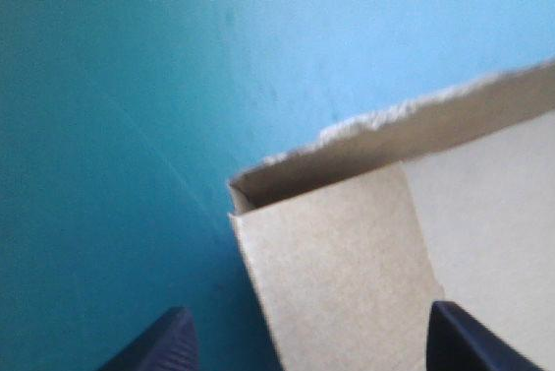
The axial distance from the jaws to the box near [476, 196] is 6 in.
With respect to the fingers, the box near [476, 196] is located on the right.
